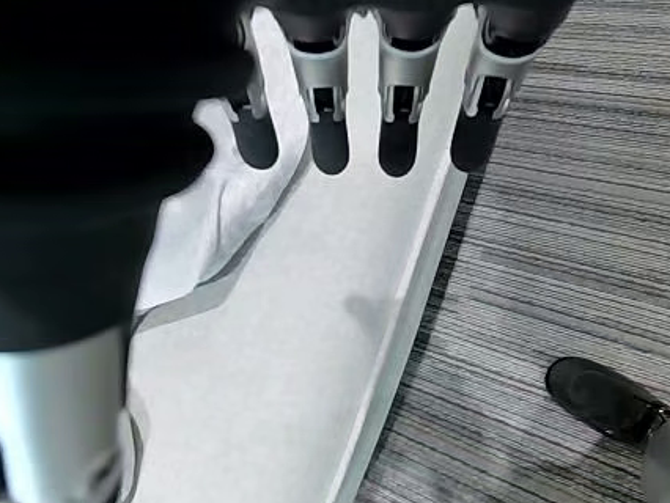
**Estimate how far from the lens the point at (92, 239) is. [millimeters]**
It's about 59 millimeters away.

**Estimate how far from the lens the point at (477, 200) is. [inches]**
Around 26.2 inches.

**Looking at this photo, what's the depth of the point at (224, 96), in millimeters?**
It's roughly 67 millimeters from the lens.

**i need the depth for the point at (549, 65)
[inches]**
Around 26.4 inches.

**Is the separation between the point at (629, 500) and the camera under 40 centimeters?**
No.

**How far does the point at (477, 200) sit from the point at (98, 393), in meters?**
0.646 meters

